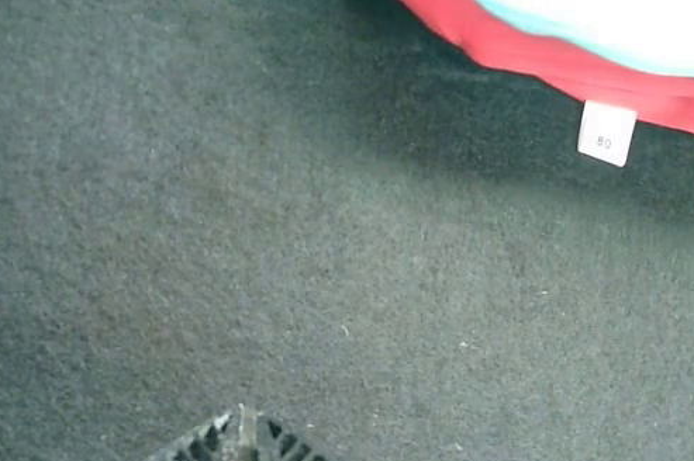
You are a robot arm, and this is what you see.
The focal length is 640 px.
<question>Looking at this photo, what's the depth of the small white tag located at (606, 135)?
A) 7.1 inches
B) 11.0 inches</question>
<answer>A</answer>
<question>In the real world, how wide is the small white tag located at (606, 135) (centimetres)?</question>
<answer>1.6 centimetres</answer>
